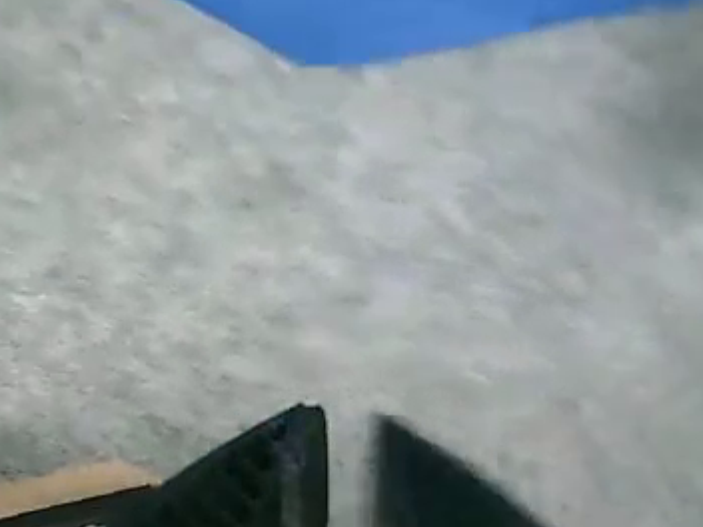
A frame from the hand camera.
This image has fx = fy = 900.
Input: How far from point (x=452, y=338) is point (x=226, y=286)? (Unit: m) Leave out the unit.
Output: 0.053
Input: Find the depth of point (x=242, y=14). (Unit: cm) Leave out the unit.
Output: 17.0
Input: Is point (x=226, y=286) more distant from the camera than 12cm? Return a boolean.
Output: True
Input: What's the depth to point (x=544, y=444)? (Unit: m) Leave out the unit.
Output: 0.218
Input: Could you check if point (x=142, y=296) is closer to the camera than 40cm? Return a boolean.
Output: True
